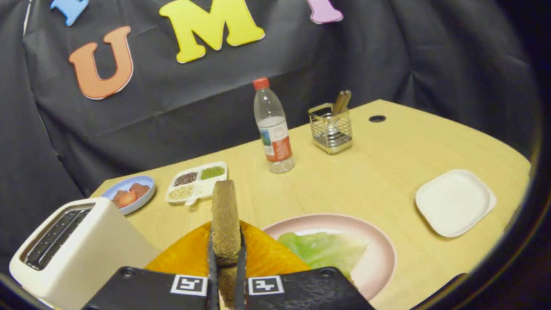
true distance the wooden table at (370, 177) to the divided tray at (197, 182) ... 389 mm
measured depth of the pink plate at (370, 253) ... 199 mm
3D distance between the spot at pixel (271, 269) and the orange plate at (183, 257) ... 45 mm
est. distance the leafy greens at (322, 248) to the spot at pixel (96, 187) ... 971 mm
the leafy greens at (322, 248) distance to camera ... 220 mm
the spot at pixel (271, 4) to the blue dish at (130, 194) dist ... 933 mm
